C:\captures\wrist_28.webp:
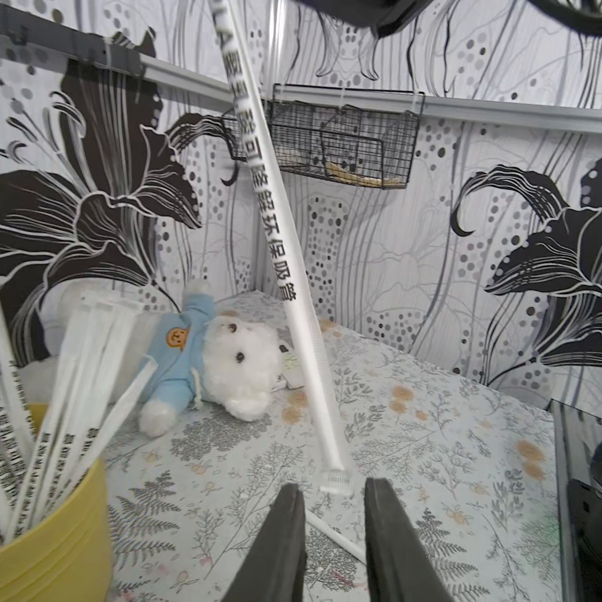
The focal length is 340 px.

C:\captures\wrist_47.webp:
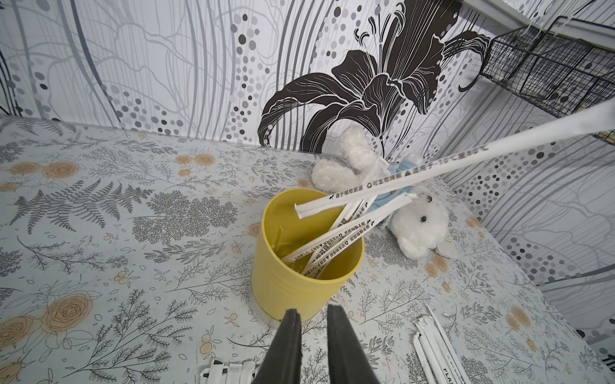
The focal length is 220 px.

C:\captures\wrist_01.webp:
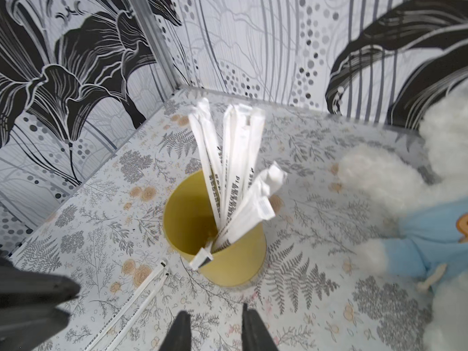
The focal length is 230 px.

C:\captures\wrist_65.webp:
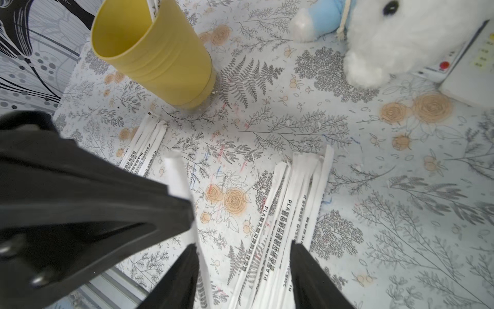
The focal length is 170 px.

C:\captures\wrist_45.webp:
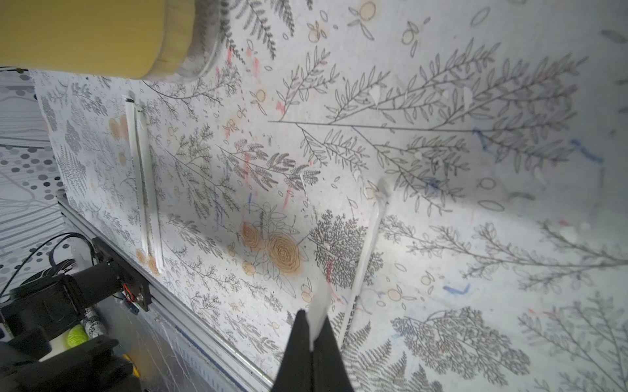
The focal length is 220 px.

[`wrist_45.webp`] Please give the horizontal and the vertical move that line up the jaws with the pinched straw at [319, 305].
0.3 centimetres to the right, 0.7 centimetres up

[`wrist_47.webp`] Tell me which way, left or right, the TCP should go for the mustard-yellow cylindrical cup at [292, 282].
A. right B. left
B

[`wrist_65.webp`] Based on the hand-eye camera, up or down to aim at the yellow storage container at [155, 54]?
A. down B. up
B

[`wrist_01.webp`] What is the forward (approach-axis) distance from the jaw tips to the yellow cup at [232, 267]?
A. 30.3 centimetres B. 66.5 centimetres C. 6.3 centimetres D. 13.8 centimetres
D

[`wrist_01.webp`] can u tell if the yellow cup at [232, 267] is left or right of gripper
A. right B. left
A

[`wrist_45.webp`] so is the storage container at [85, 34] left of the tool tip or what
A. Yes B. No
A

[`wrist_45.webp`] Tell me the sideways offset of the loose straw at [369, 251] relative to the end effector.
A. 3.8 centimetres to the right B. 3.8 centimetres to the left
A

